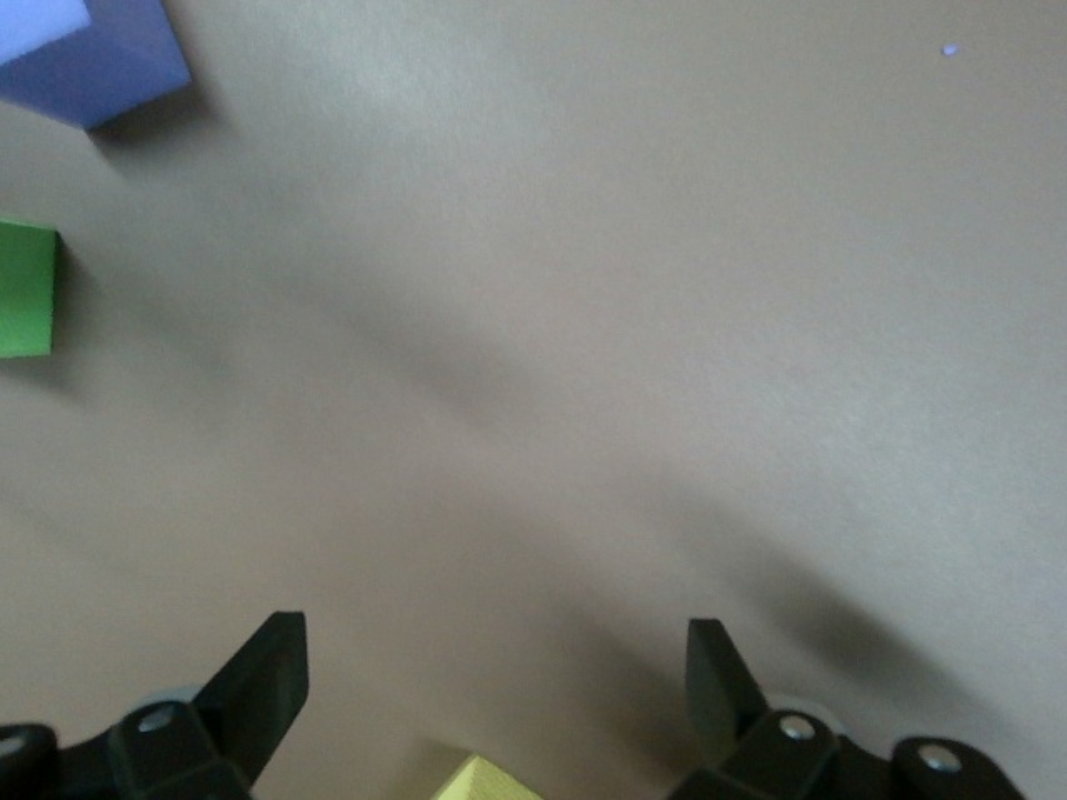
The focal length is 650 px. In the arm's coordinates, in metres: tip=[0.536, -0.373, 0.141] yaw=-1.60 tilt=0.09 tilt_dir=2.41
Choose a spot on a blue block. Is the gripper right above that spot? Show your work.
Blue block: at (84, 62)
Going straight down, the gripper lands at: (535, 489)
Error right in the image ≈ -0.175 m
Error up in the image ≈ 0.187 m
Image right, in the arm's axes = (cos(yaw), sin(yaw)) = (cos(-1.60), sin(-1.60)) = (-0.029, -1.000)
Image up, in the arm's axes = (-sin(yaw), cos(yaw)) = (1.000, -0.029)
Move = error right * image right + error up * image up = -0.175 * (-0.029, -1.000) + 0.187 * (1.000, -0.029) = (0.192, 0.170) m
Goal = tip + move = (0.536, -0.373) + (0.192, 0.170) = (0.728, -0.203) m
Distance to move = sqrt(0.192^2 + 0.170^2) = 0.256 m
Lined up (within 0.02 m)? 0.256 >= 0.02, so no
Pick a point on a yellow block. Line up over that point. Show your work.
Yellow block: at (490, 775)
Going straight down, the gripper lands at: (535, 489)
Error right in the image ≈ -0.026 m
Error up in the image ≈ -0.151 m
Image right, in the arm's axes = (cos(yaw), sin(yaw)) = (cos(-1.60), sin(-1.60)) = (-0.029, -1.000)
Image up, in the arm's axes = (-sin(yaw), cos(yaw)) = (1.000, -0.029)
Move = error right * image right + error up * image up = -0.026 * (-0.029, -1.000) + (-0.151) * (1.000, -0.029) = (-0.150, 0.030) m
Goal = tip + move = (0.536, -0.373) + (-0.150, 0.030) = (0.386, -0.343) m
Distance to move = sqrt((-0.150)^2 + 0.030^2) = 0.153 m
Already lined up (within 0.02 m)? 0.153 >= 0.02, so no
